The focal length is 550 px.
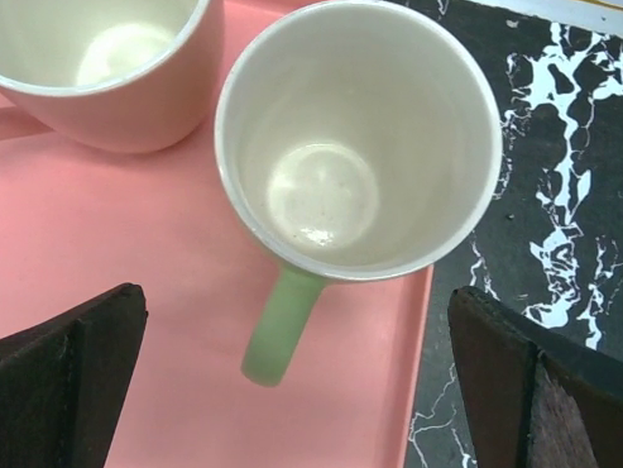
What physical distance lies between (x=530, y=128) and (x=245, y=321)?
6.59 inches

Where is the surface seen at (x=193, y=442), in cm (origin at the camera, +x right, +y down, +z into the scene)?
(-5.0, 8.9, 23.5)

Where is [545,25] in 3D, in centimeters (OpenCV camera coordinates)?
(12.0, -10.7, 27.7)

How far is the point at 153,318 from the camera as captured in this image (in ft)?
0.79

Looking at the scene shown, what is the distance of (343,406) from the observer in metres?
0.24

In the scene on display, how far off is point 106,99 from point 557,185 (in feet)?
0.70

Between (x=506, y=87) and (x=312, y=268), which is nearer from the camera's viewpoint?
(x=312, y=268)

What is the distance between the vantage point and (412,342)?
0.24m

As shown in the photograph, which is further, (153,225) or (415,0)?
(415,0)

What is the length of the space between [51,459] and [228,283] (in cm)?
14.7

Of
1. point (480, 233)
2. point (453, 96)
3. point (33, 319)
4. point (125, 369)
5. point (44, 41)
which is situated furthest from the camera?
point (480, 233)

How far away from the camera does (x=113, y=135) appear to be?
0.636 feet

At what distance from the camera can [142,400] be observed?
235 millimetres

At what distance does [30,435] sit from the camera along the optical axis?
0.09 meters

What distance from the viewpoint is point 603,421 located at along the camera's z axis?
69mm

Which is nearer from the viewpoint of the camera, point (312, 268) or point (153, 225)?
point (312, 268)

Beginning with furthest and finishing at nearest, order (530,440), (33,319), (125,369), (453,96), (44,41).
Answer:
(33,319) → (44,41) → (453,96) → (125,369) → (530,440)

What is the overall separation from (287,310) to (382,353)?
0.10 m

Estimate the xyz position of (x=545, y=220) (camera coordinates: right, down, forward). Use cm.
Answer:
(11.4, -0.6, 26.4)

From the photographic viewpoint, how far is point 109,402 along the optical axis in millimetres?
126

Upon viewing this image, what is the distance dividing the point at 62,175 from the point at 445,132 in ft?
0.55

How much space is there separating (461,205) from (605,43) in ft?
0.60

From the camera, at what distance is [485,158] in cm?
15.7
